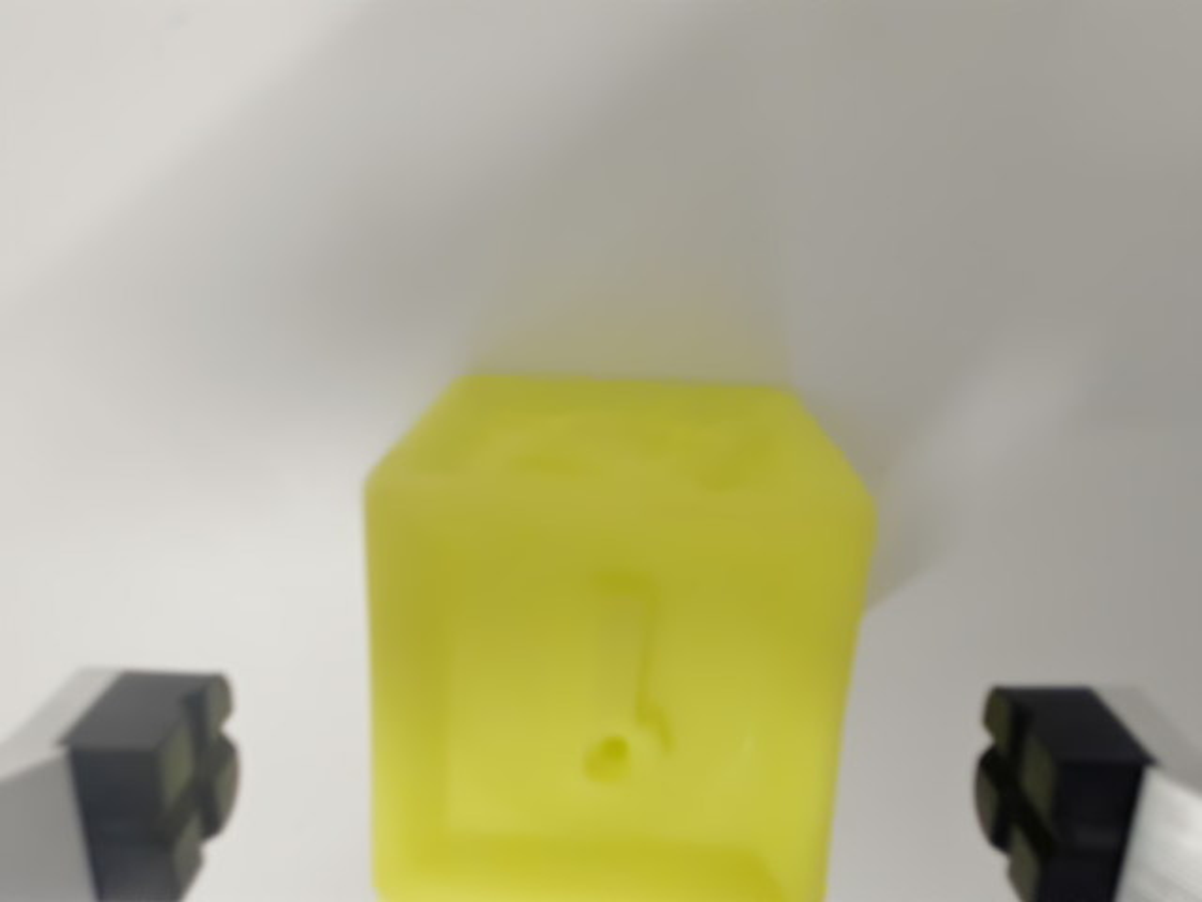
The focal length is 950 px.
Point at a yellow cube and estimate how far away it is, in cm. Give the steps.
Position in the image: (620, 568)
Opposite edges: (372, 638), (853, 638)
Span in pixels = 853 - 372 = 481 px
Actual span ≈ 5.3 cm
Depth = focal length * actual span / span in pixels = 950 * 5.3 / 481 = 10.5 cm
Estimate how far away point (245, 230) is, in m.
0.144
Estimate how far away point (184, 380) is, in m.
0.151
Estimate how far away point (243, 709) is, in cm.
16.7
